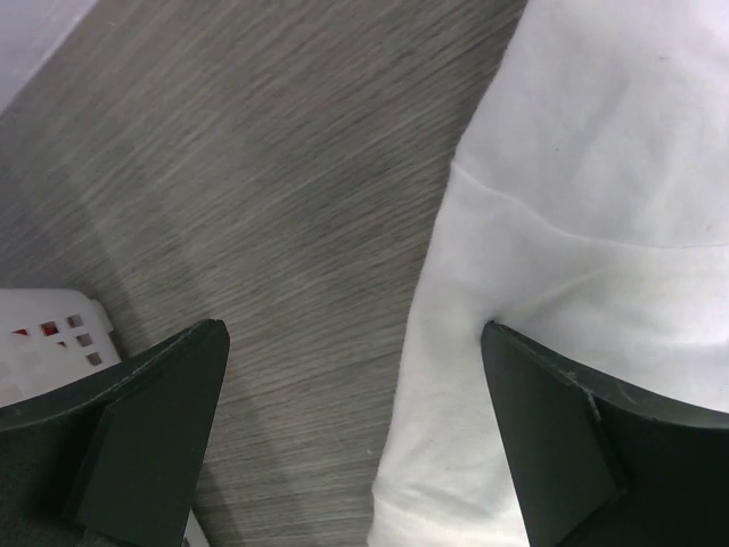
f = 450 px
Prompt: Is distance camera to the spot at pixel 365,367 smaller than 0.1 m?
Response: No

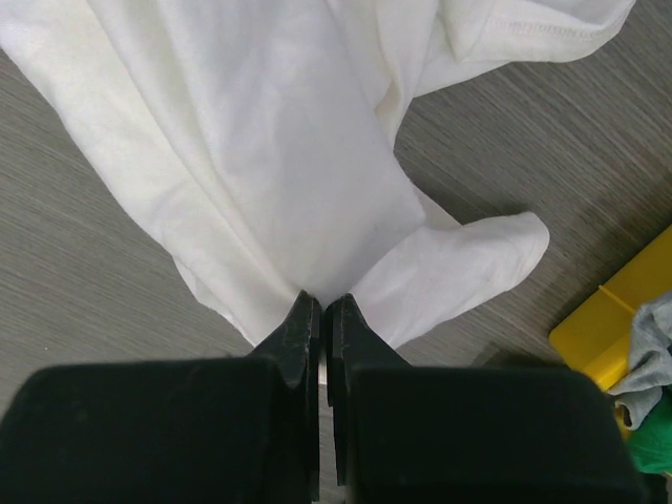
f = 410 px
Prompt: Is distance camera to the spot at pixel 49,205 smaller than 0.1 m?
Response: No

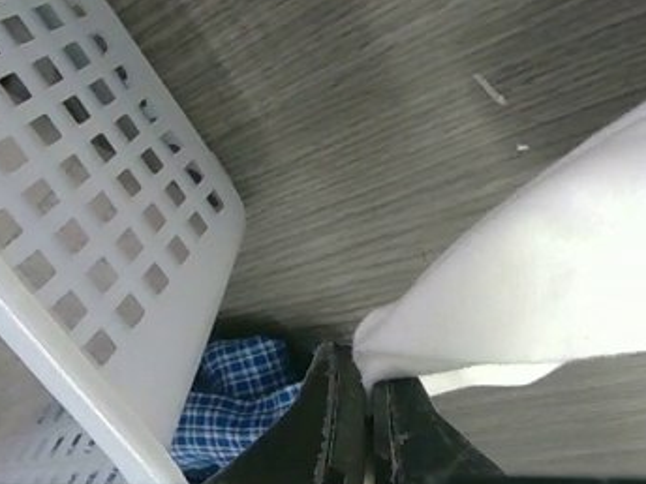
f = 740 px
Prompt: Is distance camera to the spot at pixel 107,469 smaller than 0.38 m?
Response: Yes

